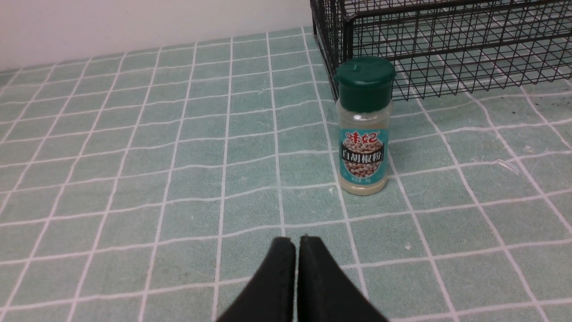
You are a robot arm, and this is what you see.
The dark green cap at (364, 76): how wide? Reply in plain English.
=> Approximately 33 millimetres.
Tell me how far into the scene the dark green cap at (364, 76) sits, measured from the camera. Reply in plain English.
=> 250 millimetres from the camera.
